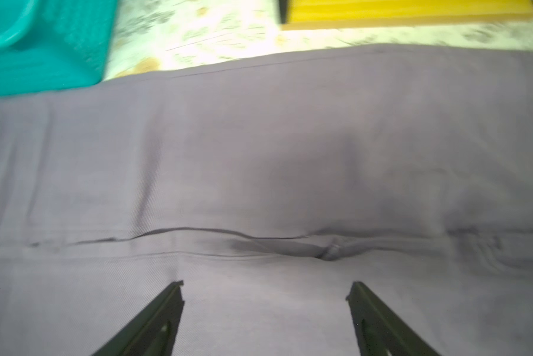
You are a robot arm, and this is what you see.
lateral gap from the gripper to the teal basket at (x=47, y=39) - left 25.7 cm
the teal basket approach depth from the gripper tips - 20.9 cm
